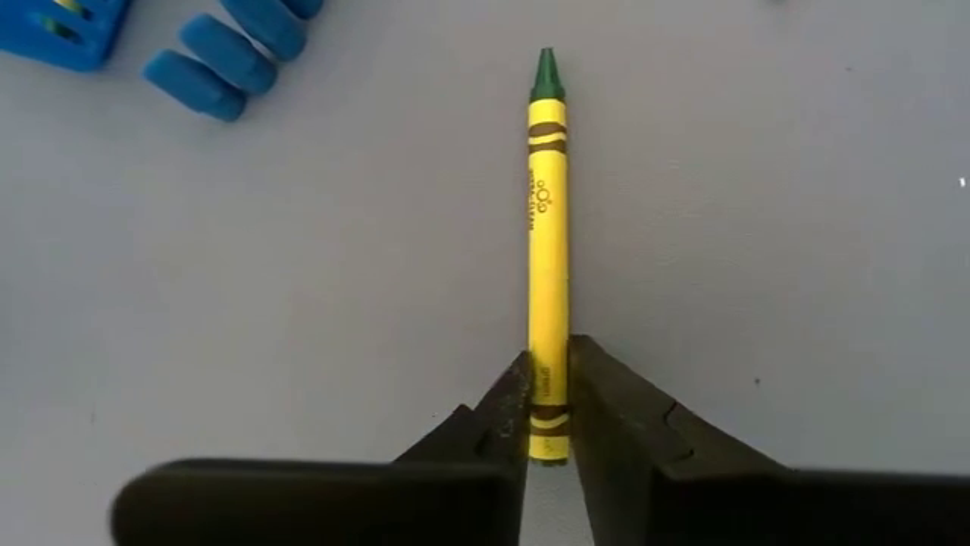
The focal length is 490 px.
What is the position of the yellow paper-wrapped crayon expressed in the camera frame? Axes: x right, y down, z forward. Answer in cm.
(1.3, -1.1, 10.8)
